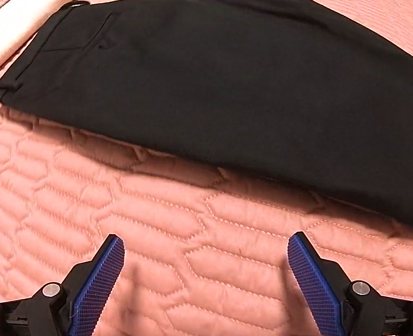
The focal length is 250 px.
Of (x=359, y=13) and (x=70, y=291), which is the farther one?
(x=359, y=13)

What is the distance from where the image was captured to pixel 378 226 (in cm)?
13.7

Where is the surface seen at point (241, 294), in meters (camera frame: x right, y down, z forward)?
(0.020, 0.070, 0.127)

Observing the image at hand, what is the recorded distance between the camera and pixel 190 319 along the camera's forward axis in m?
0.122

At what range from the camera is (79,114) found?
18.5 cm

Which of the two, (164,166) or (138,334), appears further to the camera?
(164,166)

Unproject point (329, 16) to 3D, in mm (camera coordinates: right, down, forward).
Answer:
(136, -168, 219)

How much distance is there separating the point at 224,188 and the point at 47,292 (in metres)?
0.118

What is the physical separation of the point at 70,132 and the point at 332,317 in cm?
21.9

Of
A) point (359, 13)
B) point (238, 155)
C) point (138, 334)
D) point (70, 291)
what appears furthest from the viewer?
point (359, 13)

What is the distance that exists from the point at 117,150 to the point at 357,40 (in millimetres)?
256

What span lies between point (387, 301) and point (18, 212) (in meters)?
0.239

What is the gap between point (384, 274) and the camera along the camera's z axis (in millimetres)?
121

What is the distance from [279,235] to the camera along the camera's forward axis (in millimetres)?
141

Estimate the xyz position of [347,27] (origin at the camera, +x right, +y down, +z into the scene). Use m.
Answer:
(0.153, -0.153, 0.212)

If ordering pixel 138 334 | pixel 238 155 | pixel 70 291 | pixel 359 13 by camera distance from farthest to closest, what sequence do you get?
pixel 359 13
pixel 238 155
pixel 138 334
pixel 70 291

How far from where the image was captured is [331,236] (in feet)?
0.450

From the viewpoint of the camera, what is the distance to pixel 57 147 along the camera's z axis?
0.618 feet

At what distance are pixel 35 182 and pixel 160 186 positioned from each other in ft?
0.364

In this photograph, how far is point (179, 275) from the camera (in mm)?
135

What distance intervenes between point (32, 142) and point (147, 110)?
121mm

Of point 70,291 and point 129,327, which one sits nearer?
point 70,291

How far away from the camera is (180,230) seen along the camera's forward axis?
148 millimetres
